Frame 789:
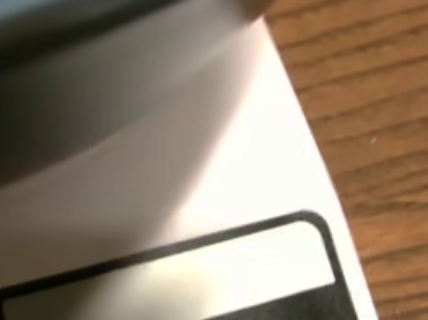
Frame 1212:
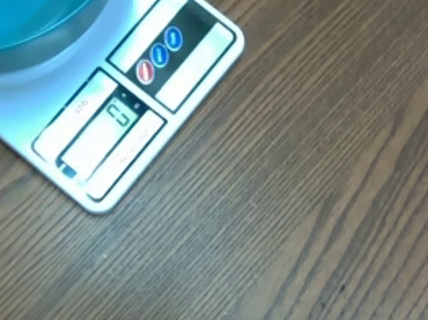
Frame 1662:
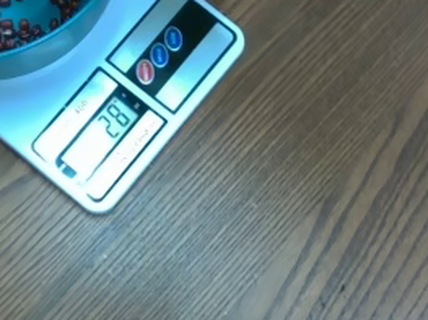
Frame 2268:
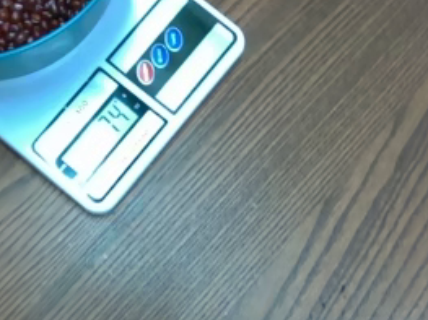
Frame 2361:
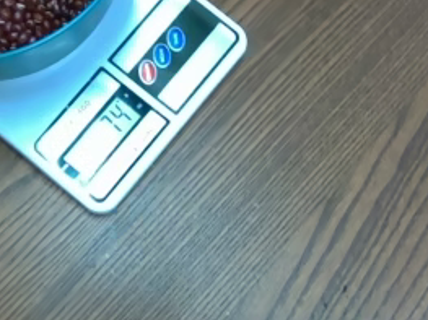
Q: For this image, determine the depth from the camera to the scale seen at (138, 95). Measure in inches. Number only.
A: 13.0
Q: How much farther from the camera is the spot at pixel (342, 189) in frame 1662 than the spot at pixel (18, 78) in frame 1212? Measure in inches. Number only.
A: 1.8
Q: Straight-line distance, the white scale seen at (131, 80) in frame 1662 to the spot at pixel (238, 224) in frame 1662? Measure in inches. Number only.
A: 4.4
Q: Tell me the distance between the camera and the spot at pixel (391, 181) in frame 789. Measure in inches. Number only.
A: 5.8
